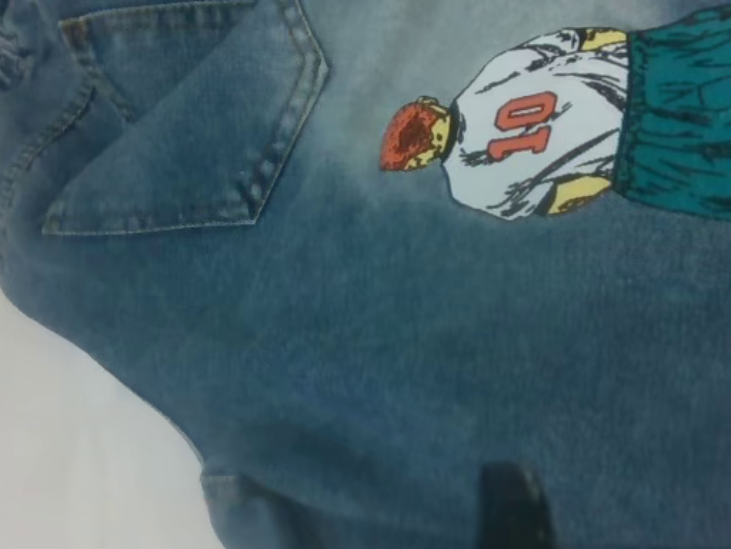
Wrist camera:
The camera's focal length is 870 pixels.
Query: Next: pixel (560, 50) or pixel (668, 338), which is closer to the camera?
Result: pixel (668, 338)
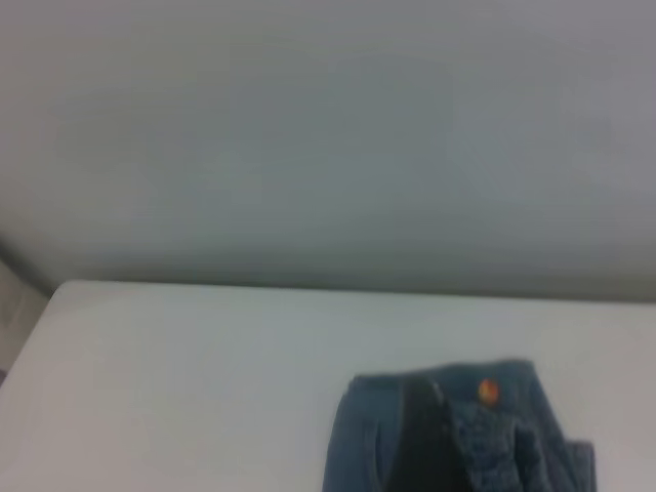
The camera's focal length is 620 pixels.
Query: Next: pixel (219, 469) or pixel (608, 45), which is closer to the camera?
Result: pixel (608, 45)
